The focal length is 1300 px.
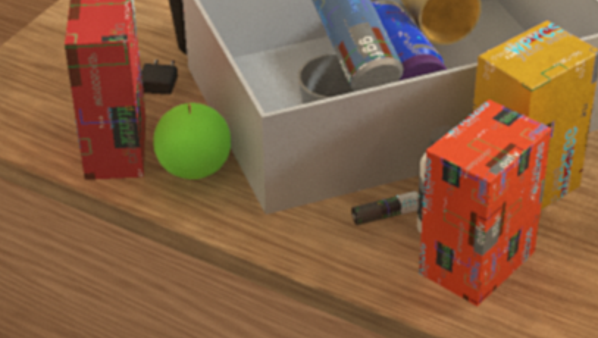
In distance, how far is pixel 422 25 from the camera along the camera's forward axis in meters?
1.42

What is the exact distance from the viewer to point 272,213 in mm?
1264

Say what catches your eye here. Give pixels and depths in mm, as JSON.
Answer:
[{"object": "can", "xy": [354, 30], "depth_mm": 1260}, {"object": "plug", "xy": [159, 78], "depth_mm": 1405}, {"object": "box", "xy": [482, 200], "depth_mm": 1092}]

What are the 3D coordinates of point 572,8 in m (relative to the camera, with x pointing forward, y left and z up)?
(1.376, -0.284, 0.168)

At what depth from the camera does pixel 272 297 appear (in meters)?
2.47

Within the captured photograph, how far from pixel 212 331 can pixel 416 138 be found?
1214 millimetres

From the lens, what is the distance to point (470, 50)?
1.46m

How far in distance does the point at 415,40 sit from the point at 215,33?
0.21m

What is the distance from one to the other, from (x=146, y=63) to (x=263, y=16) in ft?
0.46

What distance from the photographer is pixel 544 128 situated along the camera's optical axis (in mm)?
1126

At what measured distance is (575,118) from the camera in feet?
3.99

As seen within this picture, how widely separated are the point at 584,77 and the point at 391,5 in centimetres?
28.9

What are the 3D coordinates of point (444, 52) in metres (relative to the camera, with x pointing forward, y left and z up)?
(1.461, -0.162, 0.130)

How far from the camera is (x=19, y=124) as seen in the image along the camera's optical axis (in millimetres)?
1376

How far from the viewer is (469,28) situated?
1411 millimetres
